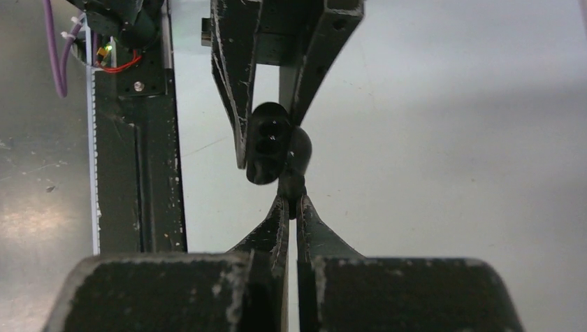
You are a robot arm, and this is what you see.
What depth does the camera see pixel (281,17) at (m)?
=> 0.153 m
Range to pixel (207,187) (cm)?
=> 45.6 cm
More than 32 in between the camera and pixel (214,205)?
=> No
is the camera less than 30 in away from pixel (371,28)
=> Yes
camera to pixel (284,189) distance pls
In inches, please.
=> 5.7 in
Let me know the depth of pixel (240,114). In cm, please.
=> 17.6 cm
